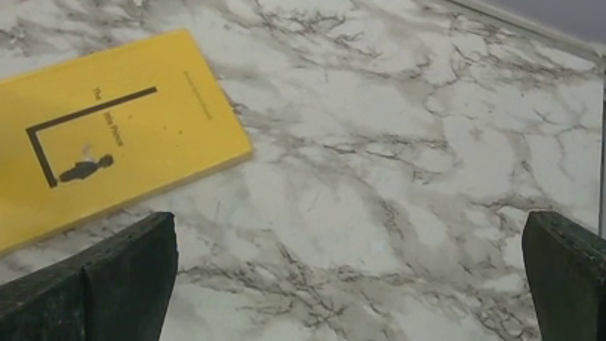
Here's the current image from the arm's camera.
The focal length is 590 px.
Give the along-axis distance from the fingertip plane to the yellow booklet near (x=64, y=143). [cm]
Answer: 23.2 centimeters.
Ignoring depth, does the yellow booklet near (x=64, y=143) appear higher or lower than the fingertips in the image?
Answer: Higher.
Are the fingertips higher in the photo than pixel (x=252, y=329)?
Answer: Yes.
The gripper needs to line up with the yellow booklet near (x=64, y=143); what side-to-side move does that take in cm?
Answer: Left by 24.8 centimeters.
